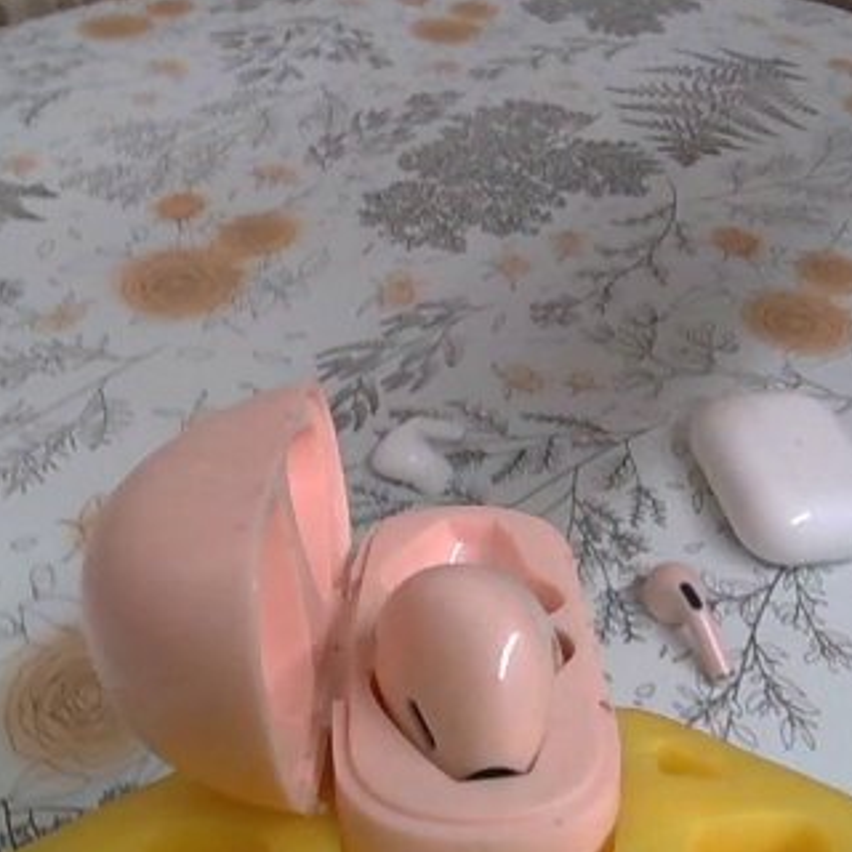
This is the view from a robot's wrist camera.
(1) which direction does the pink charging case at (227,600) have to move sideways to be centered in the pic?
Solution: Right.
(2) I need the earbud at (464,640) at the pink charging case at (227,600). Do I move it left or right in the picture?
Solution: Left.
(3) Please say whether the earbud is narrow enough for gripper fingers that open to 3 centimeters. Return a boolean.
Solution: True
